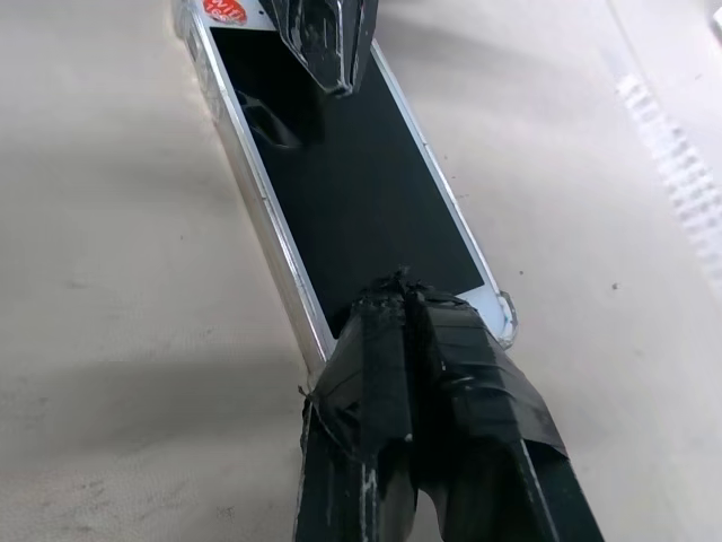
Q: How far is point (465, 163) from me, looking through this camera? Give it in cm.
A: 16.0 cm
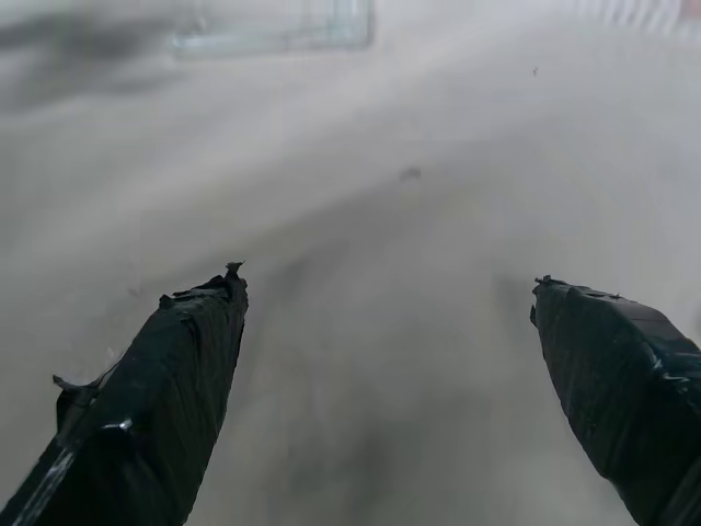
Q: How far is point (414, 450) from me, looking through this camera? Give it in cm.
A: 9.0 cm
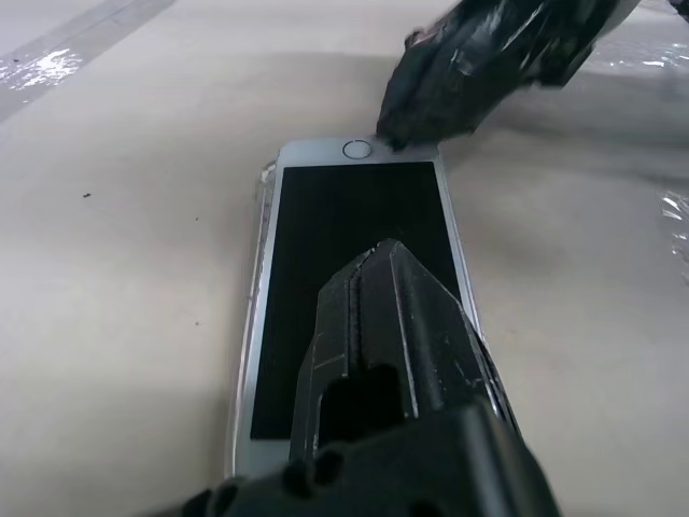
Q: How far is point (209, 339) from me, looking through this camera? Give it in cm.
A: 11.6 cm
